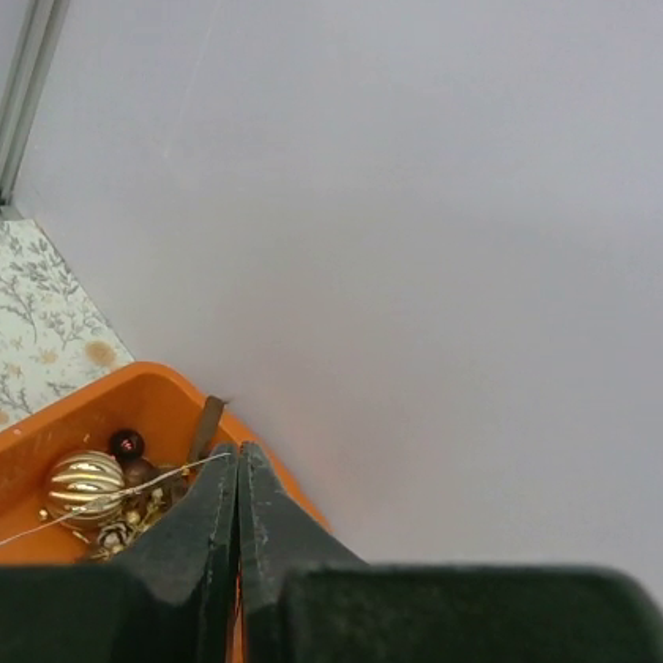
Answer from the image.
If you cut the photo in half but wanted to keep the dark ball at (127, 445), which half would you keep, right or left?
left

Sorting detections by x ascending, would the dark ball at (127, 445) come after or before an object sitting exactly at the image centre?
before

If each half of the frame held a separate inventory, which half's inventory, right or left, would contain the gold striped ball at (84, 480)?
left

